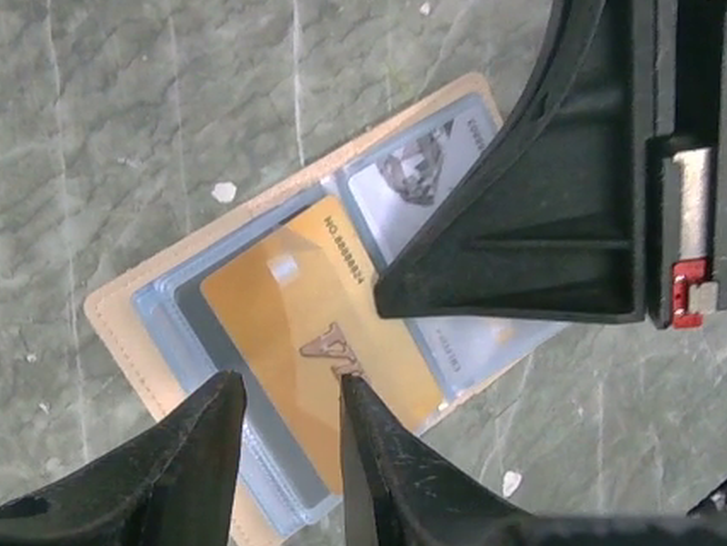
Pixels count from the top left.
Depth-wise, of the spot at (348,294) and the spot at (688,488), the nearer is the spot at (348,294).
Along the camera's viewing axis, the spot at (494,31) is 253 mm out.
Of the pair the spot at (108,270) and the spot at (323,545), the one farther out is the spot at (323,545).
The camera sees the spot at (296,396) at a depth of 220 mm.
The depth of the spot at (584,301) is 204 mm.
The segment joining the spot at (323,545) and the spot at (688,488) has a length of 185 mm.
